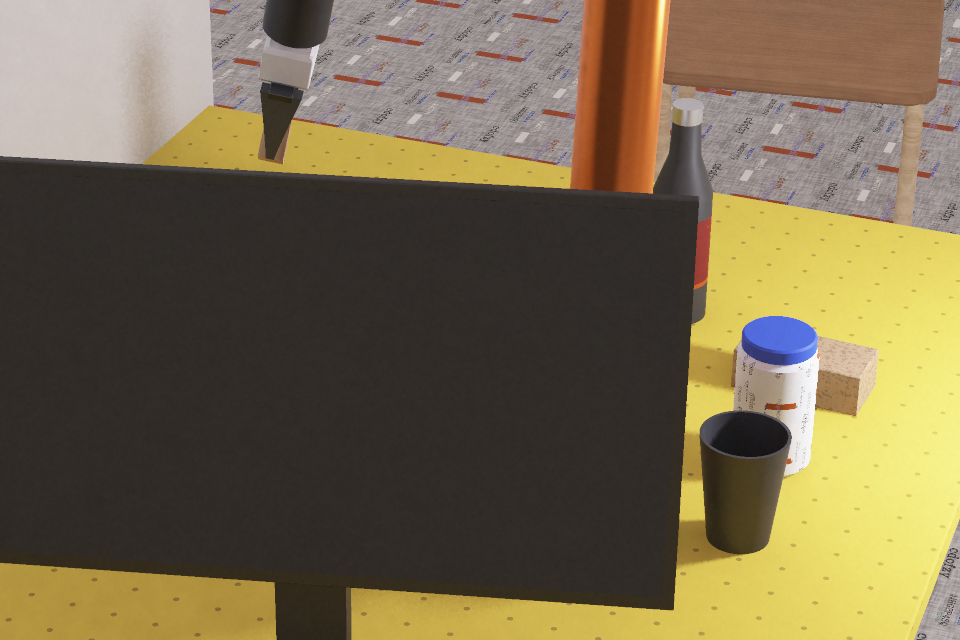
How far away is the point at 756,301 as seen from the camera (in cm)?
260.2

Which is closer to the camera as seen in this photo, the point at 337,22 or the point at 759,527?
the point at 759,527

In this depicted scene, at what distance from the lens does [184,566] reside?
1921 millimetres

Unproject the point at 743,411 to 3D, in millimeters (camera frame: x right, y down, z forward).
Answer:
(230, 80, 2207)

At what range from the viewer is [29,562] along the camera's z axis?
1.934 m

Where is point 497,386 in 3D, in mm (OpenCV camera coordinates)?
(13, 48, 1815)

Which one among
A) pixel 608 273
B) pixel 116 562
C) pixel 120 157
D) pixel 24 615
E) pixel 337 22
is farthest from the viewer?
pixel 337 22

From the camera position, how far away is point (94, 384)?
1.849m

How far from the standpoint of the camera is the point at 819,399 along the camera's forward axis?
7.919 feet

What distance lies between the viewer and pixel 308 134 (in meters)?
2.942

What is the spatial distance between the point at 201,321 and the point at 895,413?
848 mm

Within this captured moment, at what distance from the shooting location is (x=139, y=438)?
1868 millimetres

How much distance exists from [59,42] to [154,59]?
0.752 feet

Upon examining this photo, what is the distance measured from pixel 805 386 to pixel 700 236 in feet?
0.971

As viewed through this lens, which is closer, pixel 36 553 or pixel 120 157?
pixel 36 553

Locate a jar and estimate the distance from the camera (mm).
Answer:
(780, 379), 2251 mm

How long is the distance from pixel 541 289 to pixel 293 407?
21.0 centimetres

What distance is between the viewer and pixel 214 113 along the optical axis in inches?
117.68
